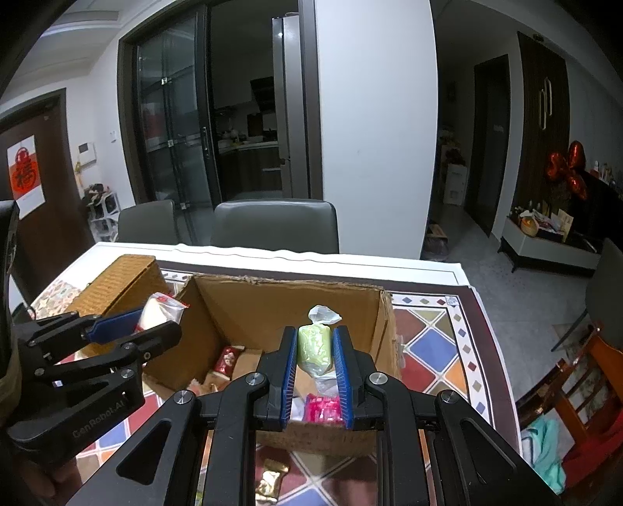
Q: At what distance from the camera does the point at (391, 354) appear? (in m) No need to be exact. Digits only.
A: 0.2
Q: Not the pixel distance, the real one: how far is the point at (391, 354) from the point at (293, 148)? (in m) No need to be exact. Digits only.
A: 1.4
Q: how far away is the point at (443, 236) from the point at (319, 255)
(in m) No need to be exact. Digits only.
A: 1.5
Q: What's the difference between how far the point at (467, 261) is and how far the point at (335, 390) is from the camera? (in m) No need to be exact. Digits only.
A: 1.7
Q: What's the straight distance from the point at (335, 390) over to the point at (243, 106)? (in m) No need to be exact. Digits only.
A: 3.9
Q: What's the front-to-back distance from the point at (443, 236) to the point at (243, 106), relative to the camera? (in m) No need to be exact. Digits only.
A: 1.3
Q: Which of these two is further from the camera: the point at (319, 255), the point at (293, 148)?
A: point at (293, 148)
